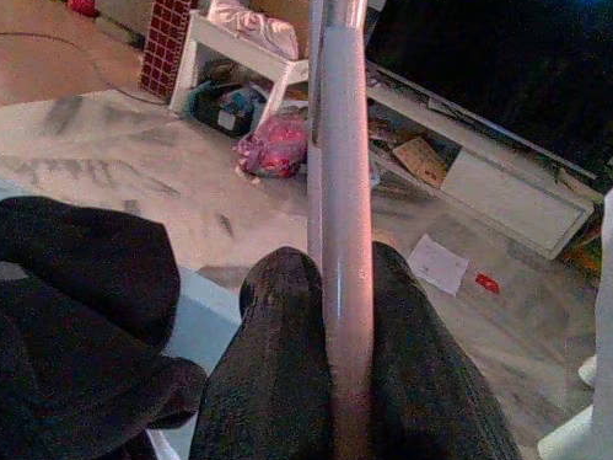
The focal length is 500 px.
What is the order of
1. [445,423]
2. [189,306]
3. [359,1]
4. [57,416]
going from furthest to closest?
1. [189,306]
2. [57,416]
3. [359,1]
4. [445,423]

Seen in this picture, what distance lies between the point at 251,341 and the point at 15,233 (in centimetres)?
24.7

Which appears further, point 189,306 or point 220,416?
point 189,306

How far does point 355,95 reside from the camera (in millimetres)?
83

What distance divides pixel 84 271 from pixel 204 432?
0.741 feet

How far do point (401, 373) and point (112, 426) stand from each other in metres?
0.16

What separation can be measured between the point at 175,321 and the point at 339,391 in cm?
24.7

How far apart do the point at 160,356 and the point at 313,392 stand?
189mm

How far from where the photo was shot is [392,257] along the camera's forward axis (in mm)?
87

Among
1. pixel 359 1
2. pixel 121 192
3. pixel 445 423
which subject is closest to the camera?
pixel 445 423

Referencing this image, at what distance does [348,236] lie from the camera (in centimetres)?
7.3

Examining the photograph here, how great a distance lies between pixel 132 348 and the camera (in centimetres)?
22.6

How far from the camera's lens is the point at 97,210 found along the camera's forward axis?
0.30 m

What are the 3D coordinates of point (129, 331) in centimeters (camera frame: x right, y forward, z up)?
(-9.4, 26.3, -5.4)

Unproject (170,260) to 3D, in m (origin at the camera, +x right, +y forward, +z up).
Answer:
(-0.083, 0.300, -0.018)

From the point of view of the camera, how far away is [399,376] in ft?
0.21

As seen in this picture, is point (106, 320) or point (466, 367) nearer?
point (466, 367)

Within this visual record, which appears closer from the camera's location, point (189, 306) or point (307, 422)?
point (307, 422)

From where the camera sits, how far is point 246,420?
0.06 meters

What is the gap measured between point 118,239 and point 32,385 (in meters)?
0.12

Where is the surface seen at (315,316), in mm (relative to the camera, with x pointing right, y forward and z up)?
(1, 74, -13)

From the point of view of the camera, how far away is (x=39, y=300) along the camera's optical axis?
0.23 meters

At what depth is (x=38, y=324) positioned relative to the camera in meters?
0.21
